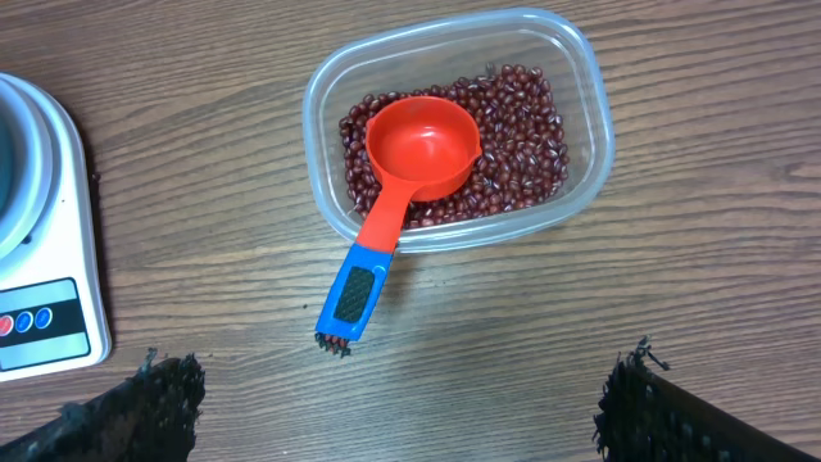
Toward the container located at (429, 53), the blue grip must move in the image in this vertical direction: up.
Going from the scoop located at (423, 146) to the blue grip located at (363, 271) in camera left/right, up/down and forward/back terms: 3 cm left, 7 cm down and 6 cm back.
